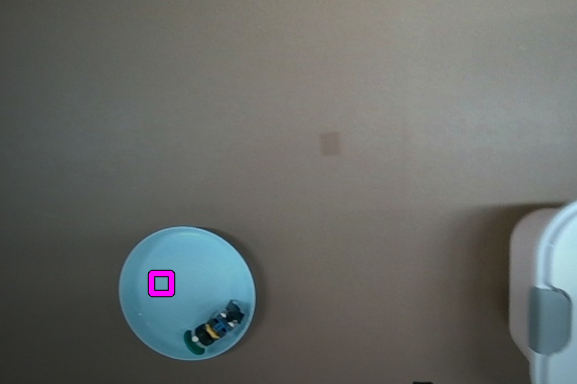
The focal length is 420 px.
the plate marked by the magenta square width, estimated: 18cm
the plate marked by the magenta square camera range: 58cm
